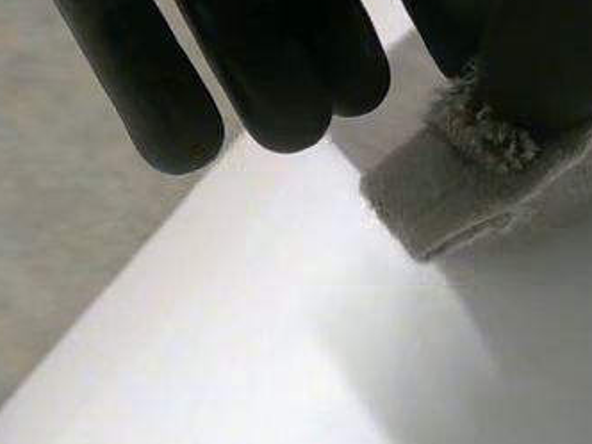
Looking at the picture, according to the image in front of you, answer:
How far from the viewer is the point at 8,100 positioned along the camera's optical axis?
0.570 metres

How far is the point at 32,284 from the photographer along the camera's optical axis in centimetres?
61.9

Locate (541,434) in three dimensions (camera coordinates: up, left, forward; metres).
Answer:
(-0.060, -0.070, 0.200)

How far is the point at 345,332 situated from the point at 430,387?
65 mm

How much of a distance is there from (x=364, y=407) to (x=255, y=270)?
6.34 inches

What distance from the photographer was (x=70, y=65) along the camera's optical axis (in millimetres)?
575

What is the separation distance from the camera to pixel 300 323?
0.335 m

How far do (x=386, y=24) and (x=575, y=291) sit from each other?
1.159ft

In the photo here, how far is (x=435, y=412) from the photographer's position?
23.6 centimetres

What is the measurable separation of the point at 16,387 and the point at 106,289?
0.111 m

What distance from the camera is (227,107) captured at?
622mm

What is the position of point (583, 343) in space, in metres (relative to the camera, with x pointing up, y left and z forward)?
(-0.036, -0.086, 0.207)

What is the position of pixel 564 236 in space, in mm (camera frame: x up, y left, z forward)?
(-5, -94, 238)

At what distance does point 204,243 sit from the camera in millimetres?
508

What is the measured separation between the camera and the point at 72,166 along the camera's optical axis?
1.966 feet

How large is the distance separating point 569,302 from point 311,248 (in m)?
0.174

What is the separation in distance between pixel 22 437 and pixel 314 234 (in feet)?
0.987

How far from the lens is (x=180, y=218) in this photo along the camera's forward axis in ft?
1.961
